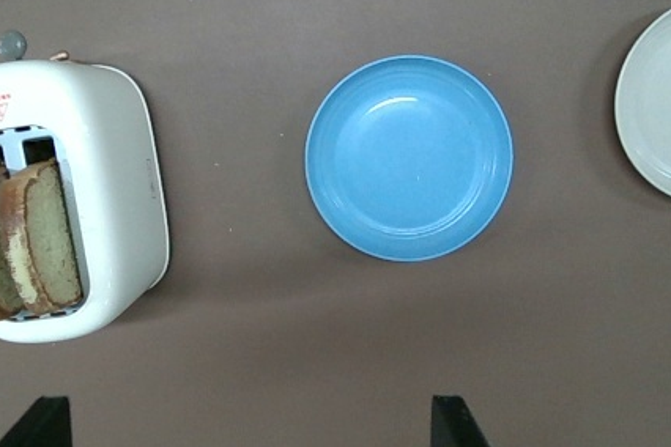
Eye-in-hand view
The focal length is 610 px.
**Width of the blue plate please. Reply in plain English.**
19.8 centimetres, roughly.

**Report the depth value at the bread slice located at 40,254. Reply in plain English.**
Depth: 42.3 centimetres.

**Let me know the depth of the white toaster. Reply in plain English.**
It's roughly 46.0 centimetres from the lens.

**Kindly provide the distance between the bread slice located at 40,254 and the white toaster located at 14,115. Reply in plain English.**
About 11.2 centimetres.

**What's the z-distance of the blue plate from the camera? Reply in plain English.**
It's roughly 60.3 centimetres from the lens.

